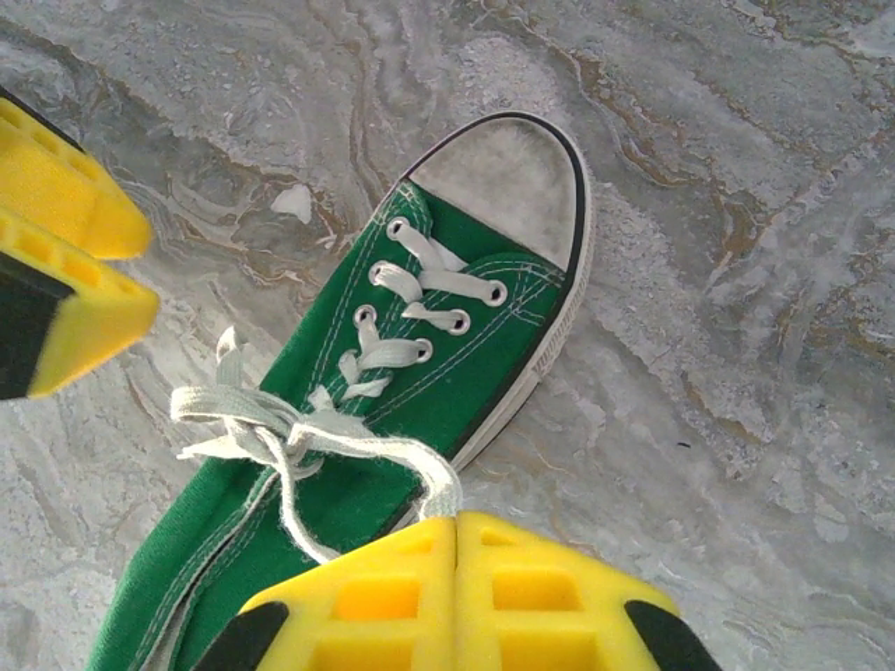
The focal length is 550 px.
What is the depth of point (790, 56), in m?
0.249
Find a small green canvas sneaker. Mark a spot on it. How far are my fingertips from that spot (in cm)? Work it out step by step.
Where the fingertips would meet: at (455, 542), depth ~ 9.3 cm
Small green canvas sneaker: at (439, 322), depth ~ 19.4 cm
Forward = object depth - fingertip depth = 19.4 - 9.3 = 10.1 cm
Right of the fingertips ~ -0.4 cm
Down from the fingertips ~ -4.0 cm
Straight-line distance = sqrt(forward**2 + right**2 + down**2) = sqrt(10.1**2 + (-0.4)**2 + (-4.0)**2) = 10.9 cm
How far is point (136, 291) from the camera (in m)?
0.161
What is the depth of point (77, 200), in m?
0.182
